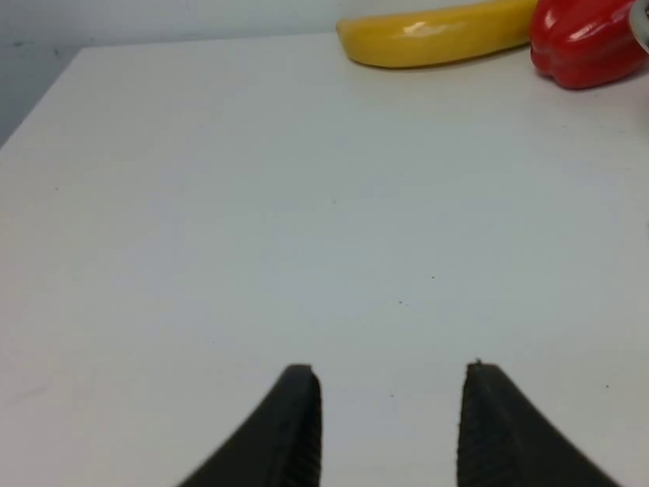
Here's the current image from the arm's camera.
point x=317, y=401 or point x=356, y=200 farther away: point x=356, y=200
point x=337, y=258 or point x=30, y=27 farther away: point x=30, y=27
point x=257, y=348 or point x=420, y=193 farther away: point x=420, y=193
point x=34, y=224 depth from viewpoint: 39.3 centimetres
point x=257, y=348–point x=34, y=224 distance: 16.2 centimetres
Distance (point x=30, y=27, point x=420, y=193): 34.8 centimetres
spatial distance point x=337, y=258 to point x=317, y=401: 23.9 centimetres
